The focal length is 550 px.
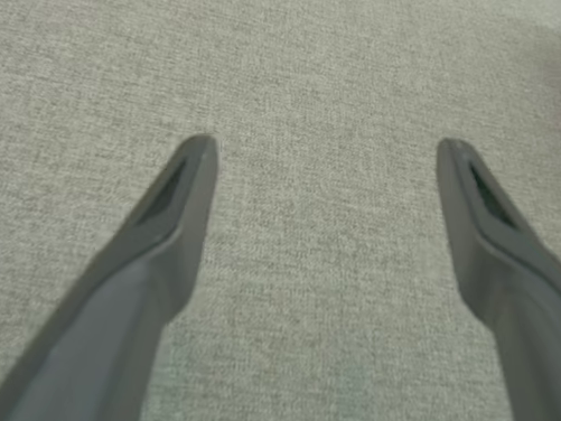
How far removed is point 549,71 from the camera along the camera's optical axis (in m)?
0.27

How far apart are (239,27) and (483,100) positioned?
0.11 m

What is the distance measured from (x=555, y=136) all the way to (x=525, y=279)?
19.6 cm

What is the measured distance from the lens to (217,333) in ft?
0.51

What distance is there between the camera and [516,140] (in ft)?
0.75

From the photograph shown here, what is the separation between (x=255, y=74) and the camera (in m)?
0.21

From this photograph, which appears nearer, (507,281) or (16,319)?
(507,281)

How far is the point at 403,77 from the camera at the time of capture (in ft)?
0.76

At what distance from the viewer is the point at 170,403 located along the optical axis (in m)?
0.14

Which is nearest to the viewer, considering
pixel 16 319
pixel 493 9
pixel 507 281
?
pixel 507 281

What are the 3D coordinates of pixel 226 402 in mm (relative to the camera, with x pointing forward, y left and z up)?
(148, 13, -48)

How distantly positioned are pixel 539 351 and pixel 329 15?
20.4 centimetres

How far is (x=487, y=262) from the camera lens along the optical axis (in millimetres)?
78

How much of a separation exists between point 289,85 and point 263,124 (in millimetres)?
25

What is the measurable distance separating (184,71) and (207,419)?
0.12 metres

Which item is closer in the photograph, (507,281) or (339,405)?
(507,281)

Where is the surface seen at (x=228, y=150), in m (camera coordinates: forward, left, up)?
(0.185, 0.017, 0.020)

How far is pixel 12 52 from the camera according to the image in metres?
0.18

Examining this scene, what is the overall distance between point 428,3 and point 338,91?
0.335 feet

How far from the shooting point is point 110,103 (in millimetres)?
181

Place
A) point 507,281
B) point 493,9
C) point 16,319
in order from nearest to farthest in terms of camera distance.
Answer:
point 507,281
point 16,319
point 493,9

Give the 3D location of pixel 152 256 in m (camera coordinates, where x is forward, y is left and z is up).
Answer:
(0.079, 0.018, -0.006)

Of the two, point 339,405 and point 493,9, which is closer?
point 339,405
